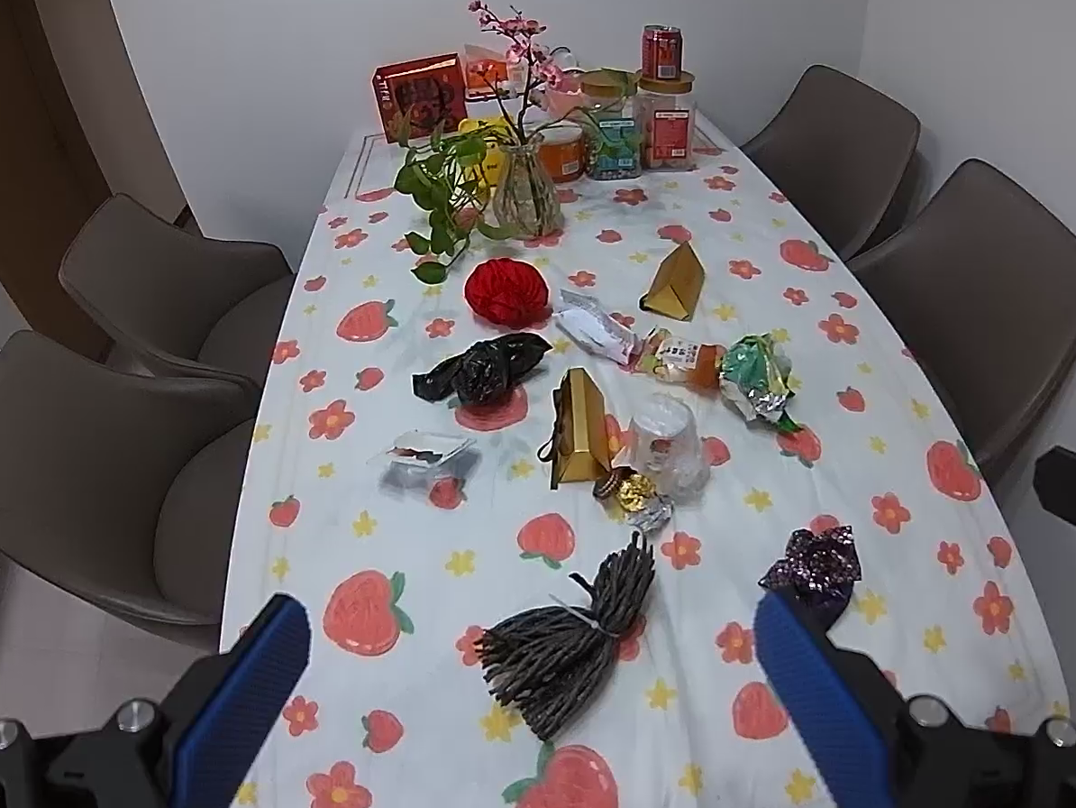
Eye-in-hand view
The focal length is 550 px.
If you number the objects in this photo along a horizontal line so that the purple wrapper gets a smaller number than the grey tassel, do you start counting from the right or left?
Right.
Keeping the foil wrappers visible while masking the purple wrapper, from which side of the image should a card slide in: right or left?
Right.
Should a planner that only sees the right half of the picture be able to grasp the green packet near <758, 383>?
Yes.
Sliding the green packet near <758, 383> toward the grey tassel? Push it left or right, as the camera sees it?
Left.
